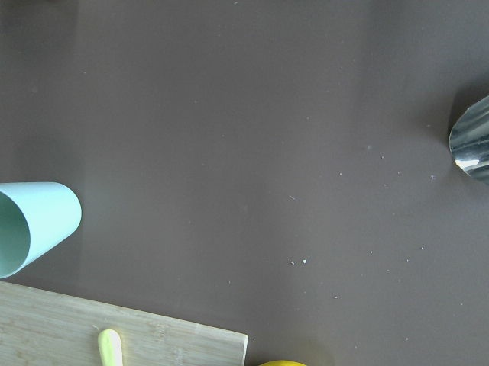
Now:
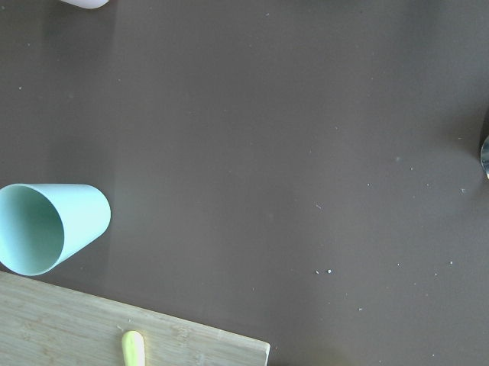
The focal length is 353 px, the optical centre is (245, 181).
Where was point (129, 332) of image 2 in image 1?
[105, 331]
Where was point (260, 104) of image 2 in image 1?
[230, 95]
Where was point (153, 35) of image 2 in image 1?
[118, 25]
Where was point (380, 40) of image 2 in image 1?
[349, 28]
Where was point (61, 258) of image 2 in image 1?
[29, 259]
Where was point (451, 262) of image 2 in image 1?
[422, 248]
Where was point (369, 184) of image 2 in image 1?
[341, 174]
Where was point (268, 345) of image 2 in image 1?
[246, 336]
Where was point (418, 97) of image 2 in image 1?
[387, 85]
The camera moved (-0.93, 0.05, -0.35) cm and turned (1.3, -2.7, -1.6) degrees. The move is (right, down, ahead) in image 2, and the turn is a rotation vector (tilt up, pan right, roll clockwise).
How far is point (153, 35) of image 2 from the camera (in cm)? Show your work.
In image 1: (118, 25)
Lens distortion: small
With the camera's turn undone = (118, 25) rotated by (-1.3, 2.7, 1.6) degrees = (142, 34)
Shift in x = 142 - 153 = -11 px
Pixels from centre = 142 - 245 = -103 px
Depth = (focal length · move right - pixels from centre · move ahead) / shift = (353 · (-0.93) - (-103) · (-0.35)) / (-11) = (-328.29 - 36.05) / (-11) = -364.34 / (-11) = 33.1 cm
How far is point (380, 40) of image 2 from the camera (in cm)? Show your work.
In image 1: (349, 28)
Lens distortion: small
With the camera's turn undone = (349, 28) rotated by (-1.3, 2.7, 1.6) degrees = (370, 38)
Shift in x = 370 - 380 = -10 px
Pixels from centre = 370 - 245 = 125 px
Depth = (focal length · move right - pixels from centre · move ahead) / shift = (353 · (-0.93) - 125 · (-0.35)) / (-10) = (-328.29 - (-43.75)) / (-10) = -284.54 / (-10) = 28.5 cm
